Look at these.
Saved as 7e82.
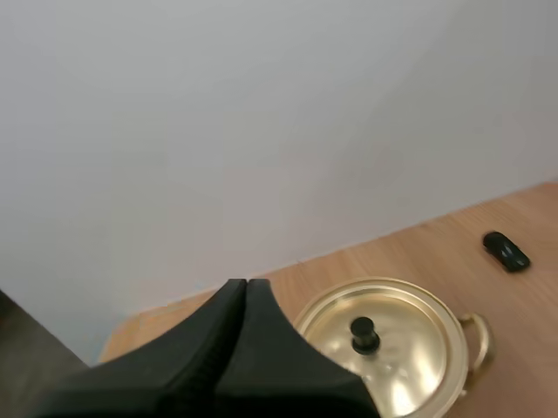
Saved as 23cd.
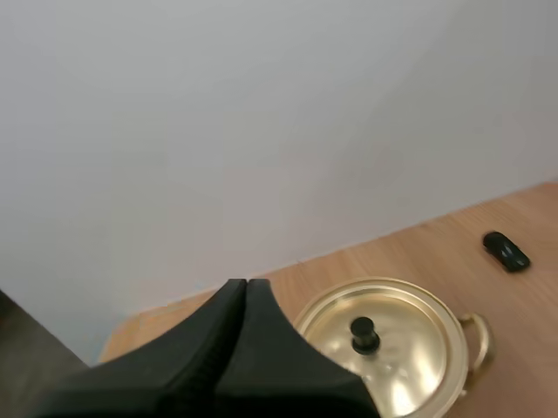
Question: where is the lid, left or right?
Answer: right

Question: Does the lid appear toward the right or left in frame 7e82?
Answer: right

